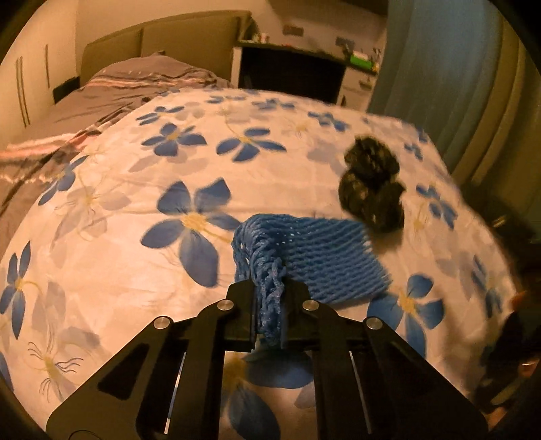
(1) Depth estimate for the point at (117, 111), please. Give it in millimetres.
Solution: The point at (117, 111) sits about 582 mm away.
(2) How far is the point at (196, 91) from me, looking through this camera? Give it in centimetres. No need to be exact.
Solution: It's 46 cm away.
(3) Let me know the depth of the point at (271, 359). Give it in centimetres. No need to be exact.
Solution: Approximately 10 cm.
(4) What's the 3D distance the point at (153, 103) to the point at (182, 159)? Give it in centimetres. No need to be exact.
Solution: 31 cm or so.
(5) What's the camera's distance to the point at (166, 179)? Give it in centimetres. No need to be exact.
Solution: Depth: 20 cm.
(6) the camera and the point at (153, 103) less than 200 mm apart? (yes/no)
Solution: no
